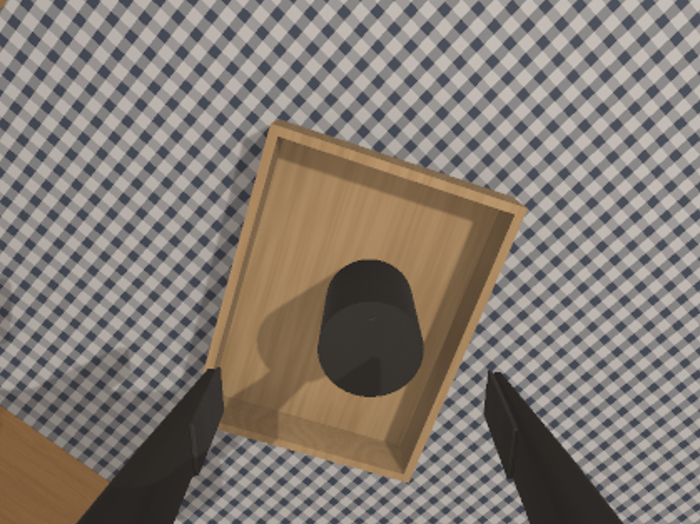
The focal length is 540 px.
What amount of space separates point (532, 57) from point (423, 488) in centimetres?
23.1

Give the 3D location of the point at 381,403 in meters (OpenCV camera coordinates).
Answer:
(0.017, 0.074, 0.286)

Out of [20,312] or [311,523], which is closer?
[20,312]

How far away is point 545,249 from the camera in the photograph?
0.260 m

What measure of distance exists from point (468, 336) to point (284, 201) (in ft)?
0.345

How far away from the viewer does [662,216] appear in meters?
0.254

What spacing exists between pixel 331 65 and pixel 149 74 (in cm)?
8.0

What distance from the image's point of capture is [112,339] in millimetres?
281

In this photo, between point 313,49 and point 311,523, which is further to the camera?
point 311,523

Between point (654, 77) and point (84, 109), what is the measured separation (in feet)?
0.828

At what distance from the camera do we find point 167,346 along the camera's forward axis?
0.281 m

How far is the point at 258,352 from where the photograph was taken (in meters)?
0.278

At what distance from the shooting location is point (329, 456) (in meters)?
0.270

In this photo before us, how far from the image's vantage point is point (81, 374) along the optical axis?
28.8 cm

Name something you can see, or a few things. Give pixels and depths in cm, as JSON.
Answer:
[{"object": "cylinder", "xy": [370, 329], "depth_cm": 21.4}, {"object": "tray", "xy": [296, 276], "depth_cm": 26.4}]

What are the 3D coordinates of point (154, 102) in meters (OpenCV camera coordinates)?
(-0.087, -0.071, 0.243)

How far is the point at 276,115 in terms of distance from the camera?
24.4 centimetres
